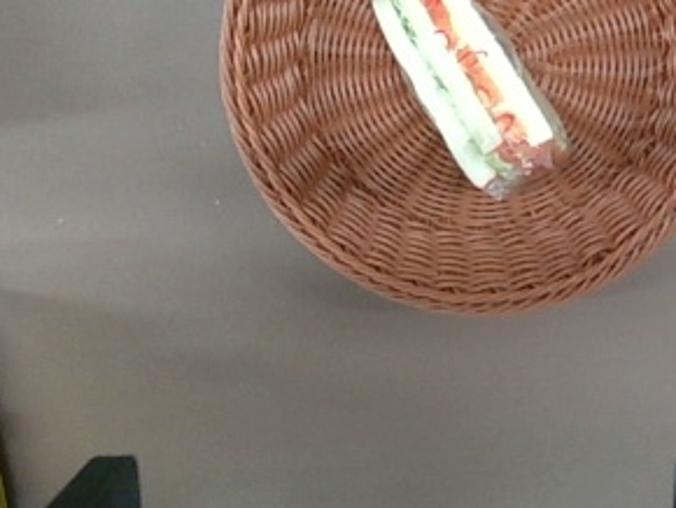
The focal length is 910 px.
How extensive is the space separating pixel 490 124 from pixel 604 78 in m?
0.124

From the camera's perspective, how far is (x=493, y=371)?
609 millimetres

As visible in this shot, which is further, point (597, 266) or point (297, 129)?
point (297, 129)

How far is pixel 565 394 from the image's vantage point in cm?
60.7

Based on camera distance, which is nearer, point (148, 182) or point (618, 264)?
point (618, 264)

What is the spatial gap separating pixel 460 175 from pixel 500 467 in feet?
0.702

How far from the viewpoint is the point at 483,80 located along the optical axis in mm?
448

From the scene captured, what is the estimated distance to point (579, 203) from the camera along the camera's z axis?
21.50 inches

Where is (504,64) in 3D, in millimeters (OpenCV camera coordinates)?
(84, -96, 447)

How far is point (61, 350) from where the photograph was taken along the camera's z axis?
0.651m

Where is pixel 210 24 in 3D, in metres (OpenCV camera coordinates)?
(-0.076, -0.141, 0.563)

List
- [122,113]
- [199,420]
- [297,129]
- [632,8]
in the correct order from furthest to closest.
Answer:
[199,420] → [122,113] → [297,129] → [632,8]

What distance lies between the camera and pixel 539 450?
2.043 ft

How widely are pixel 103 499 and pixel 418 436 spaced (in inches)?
19.88

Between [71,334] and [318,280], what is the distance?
17.2 centimetres

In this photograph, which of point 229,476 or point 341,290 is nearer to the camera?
point 341,290

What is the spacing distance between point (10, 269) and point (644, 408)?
43.3 cm

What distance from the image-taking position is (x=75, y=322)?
643mm

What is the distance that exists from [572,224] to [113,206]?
295 mm

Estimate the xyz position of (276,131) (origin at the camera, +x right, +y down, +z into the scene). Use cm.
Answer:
(-3.5, -7.2, 53.8)

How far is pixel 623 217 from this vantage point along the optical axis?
52.2 cm

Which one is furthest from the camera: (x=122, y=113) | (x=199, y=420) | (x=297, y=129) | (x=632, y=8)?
(x=199, y=420)

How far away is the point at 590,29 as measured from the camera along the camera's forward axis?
51.0 centimetres
